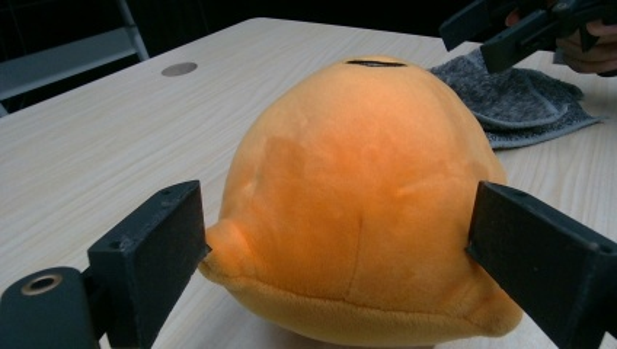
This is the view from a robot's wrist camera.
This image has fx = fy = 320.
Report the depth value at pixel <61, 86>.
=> 1.753 m
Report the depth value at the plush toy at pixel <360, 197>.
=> 0.085 m
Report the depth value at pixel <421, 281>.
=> 0.086 m
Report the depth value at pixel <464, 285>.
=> 0.089 m
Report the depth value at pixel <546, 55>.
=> 0.374 m
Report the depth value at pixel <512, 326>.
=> 0.090 m
